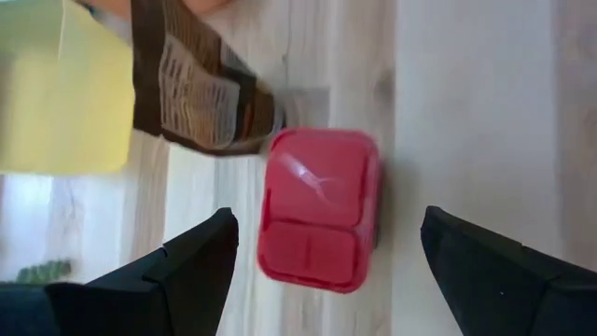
Q1. To place the dark brown foil pouch at the red lid, which direction across the image would it travel, left or right?
A1. right

Q2. Would a 2 cm gap between the fingers be too small for the red lid? Answer yes or no.
A2. yes

Q3. To be placed on the red lid, does the dark brown foil pouch have to go down or up in the frame?
A3. down

